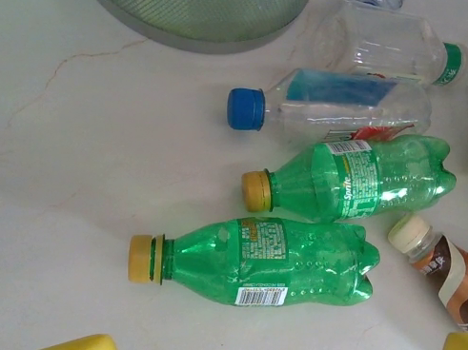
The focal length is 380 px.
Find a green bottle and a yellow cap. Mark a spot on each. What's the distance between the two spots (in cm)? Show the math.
Green bottle: at (248, 262), depth ≈ 22.2 cm
Yellow cap: at (256, 185), depth ≈ 26.5 cm
Offset across the image ≈ 4.8 cm
Depth offset = 26.5 - 22.2 = 4.3 cm
Total distance = √(offset across the image² + depth offset²) = √(4.8² + 4.3²) = 6.4 cm
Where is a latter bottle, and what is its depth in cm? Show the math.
Location: (369, 39)
Opposite edges: (391, 77), (401, 13)
Size in pixels = √((401 - 391)² + (77 - 13)²) = 65 px
Actual size ≈ 5.4 cm
Depth = focal length × actual size / size in pixels = 380 × 5.4 / 65 = 31.6 cm
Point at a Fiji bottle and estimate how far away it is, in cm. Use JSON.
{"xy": [312, 105], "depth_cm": 27.2}
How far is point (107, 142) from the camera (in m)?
0.27
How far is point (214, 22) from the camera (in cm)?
27.6
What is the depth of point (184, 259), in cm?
22.7
